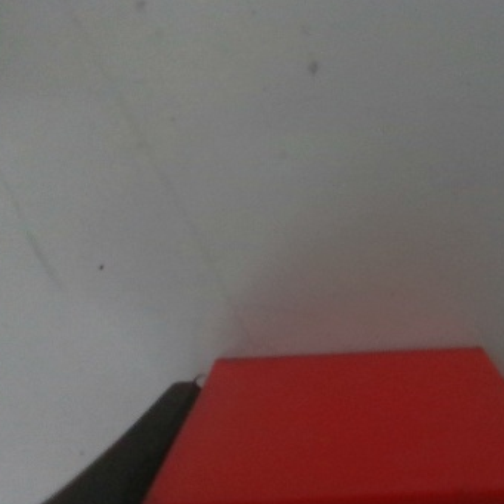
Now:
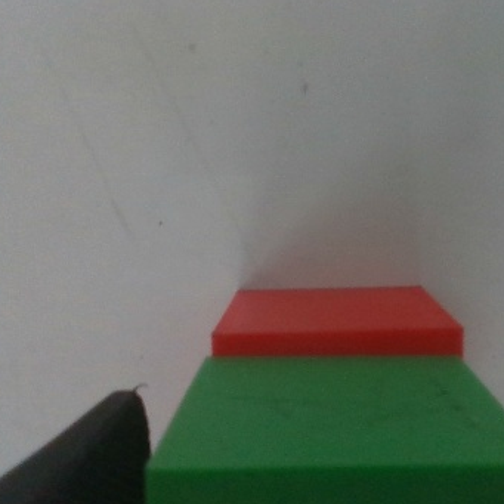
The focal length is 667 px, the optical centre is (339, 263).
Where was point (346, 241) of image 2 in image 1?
[371, 290]
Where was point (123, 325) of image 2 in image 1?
[52, 409]
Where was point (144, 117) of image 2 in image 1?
[70, 110]
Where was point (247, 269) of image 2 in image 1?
[229, 330]
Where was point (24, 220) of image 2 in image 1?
out of view
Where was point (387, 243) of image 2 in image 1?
[430, 292]
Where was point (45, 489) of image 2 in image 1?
on the gripper
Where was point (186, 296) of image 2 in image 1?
[142, 367]
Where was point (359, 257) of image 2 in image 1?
[390, 313]
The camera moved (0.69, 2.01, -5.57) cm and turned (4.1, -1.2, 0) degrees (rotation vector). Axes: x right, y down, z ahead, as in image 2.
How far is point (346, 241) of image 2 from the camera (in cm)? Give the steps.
Same point in image 1: (371, 290)
Lens distortion: small
With the camera's turn undone = (371, 290) rotated by (-4.1, 1.2, 0) degrees = (385, 338)
Shift in y = 338 - 241 = 97 px
Pixels from centre = 338 - 263 = 75 px
Depth = (focal length * move down - pixels from centre * move ahead) / shift = (667 * 2.01 - 75 * (-5.57)) / 97 = (1340.67 - (-417.75)) / 97 = 1758.42 / 97 = 18.1 cm
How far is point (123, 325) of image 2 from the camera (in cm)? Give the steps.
Same point in image 1: (52, 409)
Lens distortion: small
With the camera's turn undone = (52, 409) rotated by (-4.1, 1.2, 0) degrees = (63, 458)
Shift in y = 458 - 325 = 133 px
Pixels from centre = 458 - 263 = 195 px
Depth = (focal length * move down - pixels from centre * move ahead) / shift = (667 * 2.01 - 195 * (-5.57)) / 133 = (1340.67 - (-1086.15)) / 133 = 2426.82 / 133 = 18.2 cm
